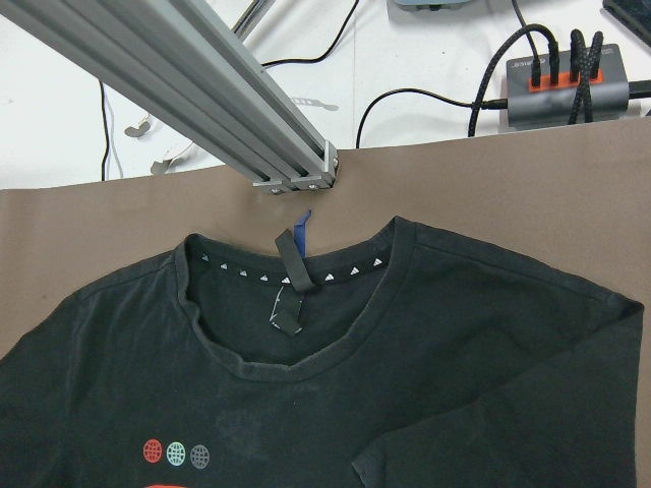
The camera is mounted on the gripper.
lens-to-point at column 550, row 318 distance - 12 in
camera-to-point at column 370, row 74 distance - 20 in
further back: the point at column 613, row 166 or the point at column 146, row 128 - the point at column 146, row 128
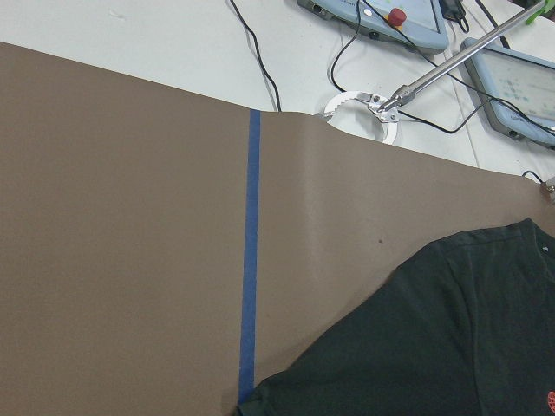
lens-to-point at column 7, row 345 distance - 9 in
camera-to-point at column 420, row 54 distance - 28 in
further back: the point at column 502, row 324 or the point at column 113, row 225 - the point at column 502, row 324
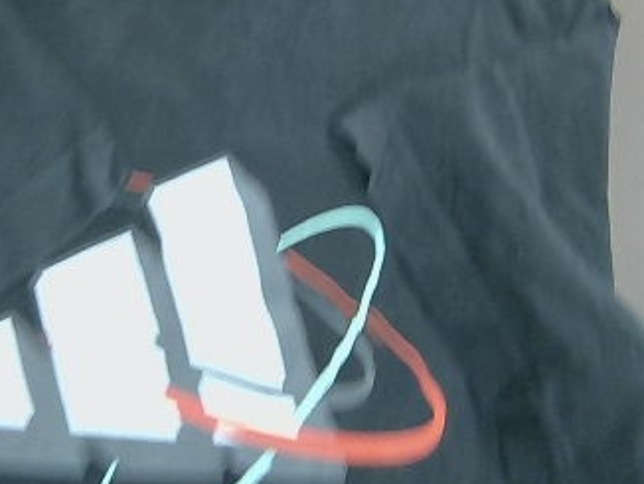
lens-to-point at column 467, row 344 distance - 16 in
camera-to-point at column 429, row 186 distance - 15 in
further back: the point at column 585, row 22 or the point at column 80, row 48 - the point at column 585, row 22
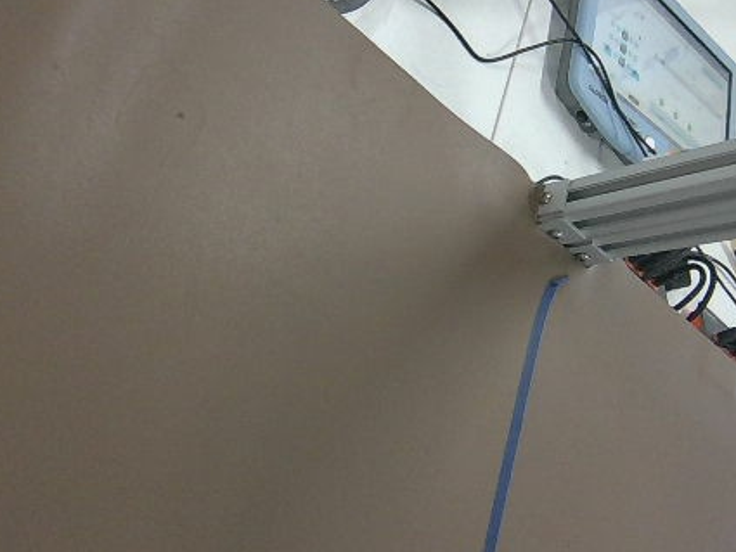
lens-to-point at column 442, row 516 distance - 18 in
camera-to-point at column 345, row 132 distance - 18 in
